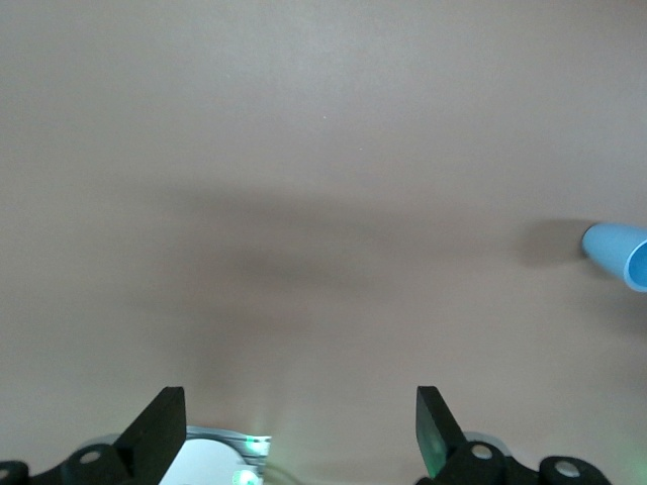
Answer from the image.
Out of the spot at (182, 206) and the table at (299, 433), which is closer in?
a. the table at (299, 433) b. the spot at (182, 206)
b. the spot at (182, 206)

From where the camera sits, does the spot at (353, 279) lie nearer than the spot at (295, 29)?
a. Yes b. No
b. No

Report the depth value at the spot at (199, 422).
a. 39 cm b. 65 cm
b. 65 cm

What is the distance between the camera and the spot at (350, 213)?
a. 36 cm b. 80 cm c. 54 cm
c. 54 cm

